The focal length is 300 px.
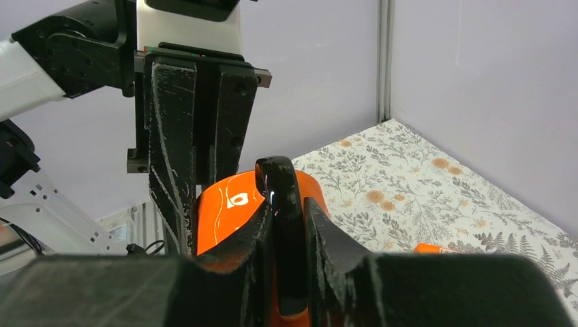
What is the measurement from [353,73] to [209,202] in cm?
76.3

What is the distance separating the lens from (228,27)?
0.559 ft

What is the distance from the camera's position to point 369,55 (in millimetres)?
825

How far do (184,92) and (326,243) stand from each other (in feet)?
0.379

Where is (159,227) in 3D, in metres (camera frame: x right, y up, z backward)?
(-0.333, -0.152, -0.737)

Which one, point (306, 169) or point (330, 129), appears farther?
point (330, 129)

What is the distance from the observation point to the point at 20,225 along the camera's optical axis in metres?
0.383

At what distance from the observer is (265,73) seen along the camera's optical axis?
0.190 meters

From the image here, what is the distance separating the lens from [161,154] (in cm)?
17.8

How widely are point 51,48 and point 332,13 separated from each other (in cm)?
64.2

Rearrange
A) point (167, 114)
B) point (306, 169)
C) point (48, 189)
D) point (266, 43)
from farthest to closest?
point (306, 169)
point (266, 43)
point (48, 189)
point (167, 114)

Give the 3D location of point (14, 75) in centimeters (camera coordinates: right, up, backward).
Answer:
(-23.4, 7.7, -24.6)

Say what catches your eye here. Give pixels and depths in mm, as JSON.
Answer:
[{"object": "shiny black handle", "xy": [279, 204], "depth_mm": 128}]

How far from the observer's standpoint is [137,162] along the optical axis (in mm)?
203

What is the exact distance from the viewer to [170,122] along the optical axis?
0.160 m

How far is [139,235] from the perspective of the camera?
72.6 centimetres

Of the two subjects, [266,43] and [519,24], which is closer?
[519,24]

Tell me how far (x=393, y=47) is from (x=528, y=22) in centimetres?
35.2
